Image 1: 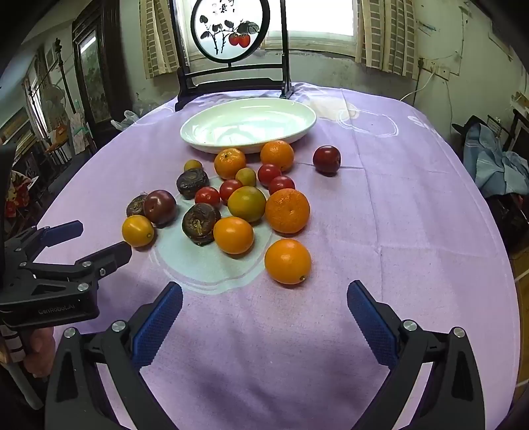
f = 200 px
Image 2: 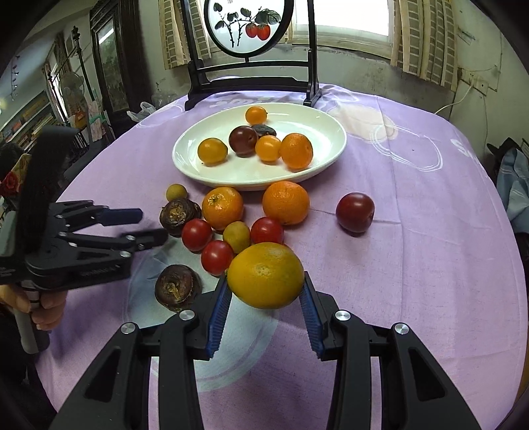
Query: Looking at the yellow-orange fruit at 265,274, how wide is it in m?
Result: 0.037 metres
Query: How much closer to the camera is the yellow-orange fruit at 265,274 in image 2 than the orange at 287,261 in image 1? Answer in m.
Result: 0.058 metres
